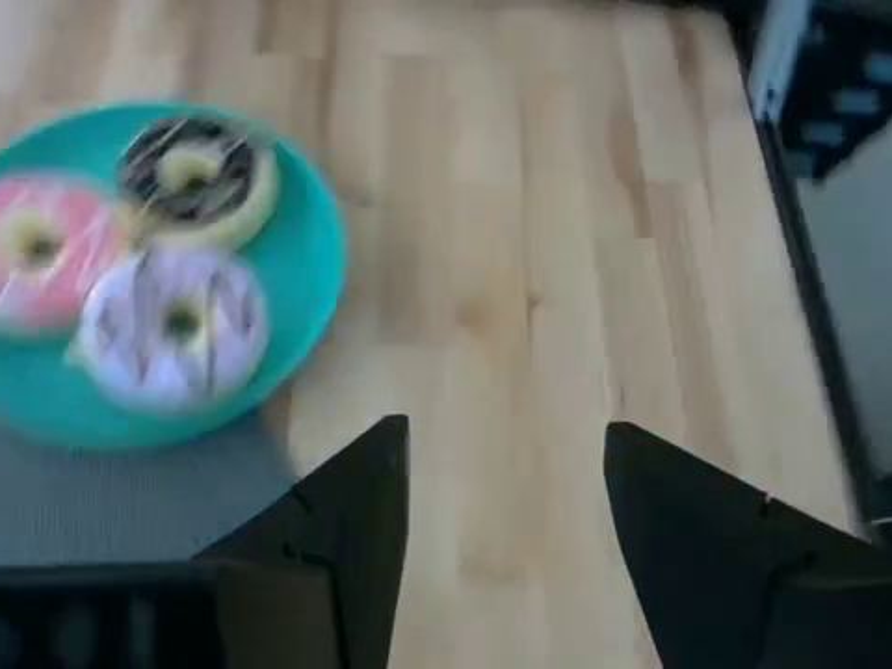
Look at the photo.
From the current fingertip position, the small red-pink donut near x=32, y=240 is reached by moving 8.7 in to the left, 0.1 in up and 7.6 in forward.
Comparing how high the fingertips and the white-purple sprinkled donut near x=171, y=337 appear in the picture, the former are lower.
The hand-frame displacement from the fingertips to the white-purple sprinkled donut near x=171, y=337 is 5.6 in to the left, 1.5 in down and 6.3 in forward.
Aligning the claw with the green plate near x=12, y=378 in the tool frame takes 8.8 in to the left and 2.3 in down.
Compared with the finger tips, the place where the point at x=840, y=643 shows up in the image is lower.
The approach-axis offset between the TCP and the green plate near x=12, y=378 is 6.4 in.
